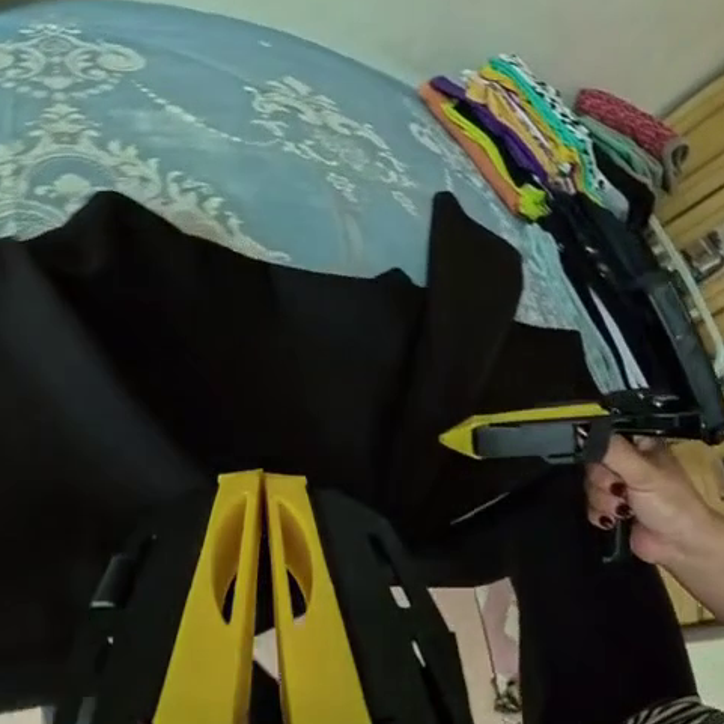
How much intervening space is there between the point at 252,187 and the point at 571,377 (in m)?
0.708

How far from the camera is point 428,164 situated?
105.2cm

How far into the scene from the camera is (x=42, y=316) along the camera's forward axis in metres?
0.253

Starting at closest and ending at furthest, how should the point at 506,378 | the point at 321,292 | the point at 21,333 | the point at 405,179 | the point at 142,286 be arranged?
the point at 21,333
the point at 142,286
the point at 321,292
the point at 506,378
the point at 405,179

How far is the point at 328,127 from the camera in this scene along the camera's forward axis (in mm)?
856

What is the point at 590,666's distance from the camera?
44.7cm

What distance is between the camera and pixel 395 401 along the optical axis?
19.64 inches

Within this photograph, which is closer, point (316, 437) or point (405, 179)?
point (316, 437)

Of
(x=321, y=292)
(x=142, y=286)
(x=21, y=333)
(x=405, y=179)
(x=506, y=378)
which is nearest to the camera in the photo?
(x=21, y=333)

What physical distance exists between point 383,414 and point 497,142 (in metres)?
1.116

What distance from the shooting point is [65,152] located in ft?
1.468

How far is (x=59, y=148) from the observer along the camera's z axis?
0.446 metres

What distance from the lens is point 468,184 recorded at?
3.794ft

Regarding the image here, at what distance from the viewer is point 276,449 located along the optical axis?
1.181 feet

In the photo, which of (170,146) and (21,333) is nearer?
(21,333)

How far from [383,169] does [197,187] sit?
0.458 meters

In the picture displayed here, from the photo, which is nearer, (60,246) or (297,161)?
(60,246)

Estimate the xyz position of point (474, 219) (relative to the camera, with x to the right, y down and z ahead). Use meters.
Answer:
(0.274, -0.347, 1.020)

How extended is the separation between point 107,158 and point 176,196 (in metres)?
0.113

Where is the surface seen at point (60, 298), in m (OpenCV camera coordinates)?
(-0.214, -0.061, 0.266)

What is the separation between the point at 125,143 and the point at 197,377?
15.97 inches

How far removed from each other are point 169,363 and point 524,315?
2.516 ft

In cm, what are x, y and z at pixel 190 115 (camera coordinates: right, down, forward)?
(-24.8, -42.6, 62.7)
